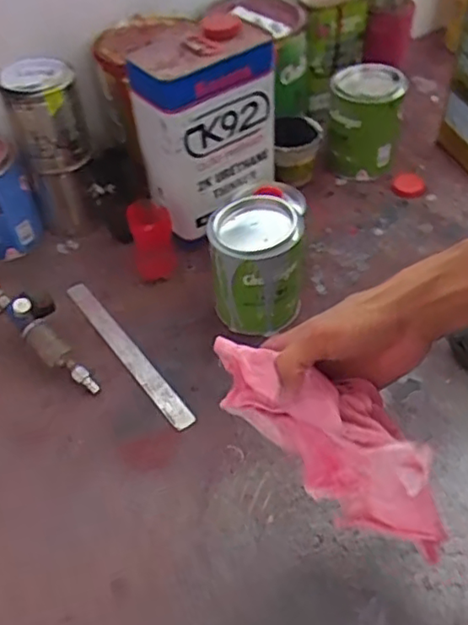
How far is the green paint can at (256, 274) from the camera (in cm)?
74.4
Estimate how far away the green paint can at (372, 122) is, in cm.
93.6
